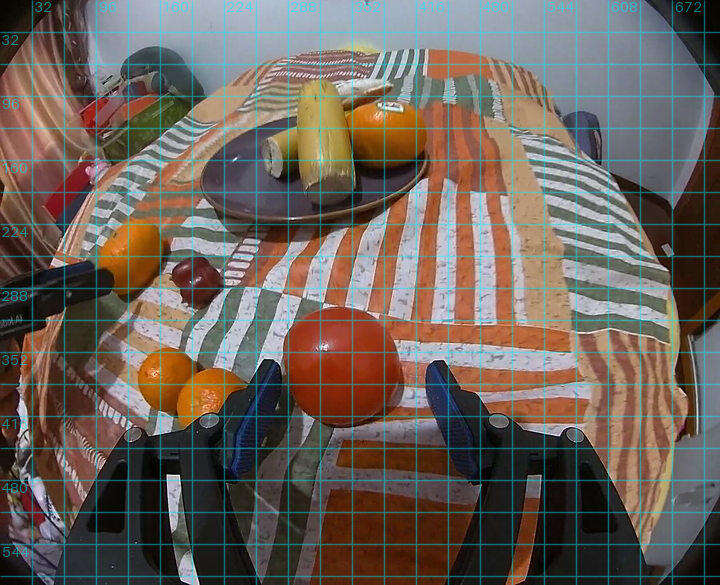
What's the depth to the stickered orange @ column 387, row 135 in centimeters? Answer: It's roughly 17.1 centimetres from the lens.
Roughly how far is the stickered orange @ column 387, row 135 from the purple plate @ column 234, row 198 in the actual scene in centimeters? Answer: Around 12.1 centimetres, point to point.
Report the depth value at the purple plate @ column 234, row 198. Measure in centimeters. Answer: The depth is 18.8 centimetres.
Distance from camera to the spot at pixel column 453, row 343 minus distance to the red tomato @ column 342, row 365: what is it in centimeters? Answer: by 3.7 centimetres
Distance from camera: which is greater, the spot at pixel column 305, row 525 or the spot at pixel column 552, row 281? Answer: I think the spot at pixel column 552, row 281.
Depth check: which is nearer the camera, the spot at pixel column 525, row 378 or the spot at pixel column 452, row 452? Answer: The spot at pixel column 452, row 452, I think.
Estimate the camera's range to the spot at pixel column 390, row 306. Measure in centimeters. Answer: The depth is 14.9 centimetres.
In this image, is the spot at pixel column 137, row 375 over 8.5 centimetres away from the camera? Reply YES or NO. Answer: YES
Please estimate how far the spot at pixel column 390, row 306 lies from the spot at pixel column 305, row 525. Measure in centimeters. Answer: Straight line: 11.8 centimetres.
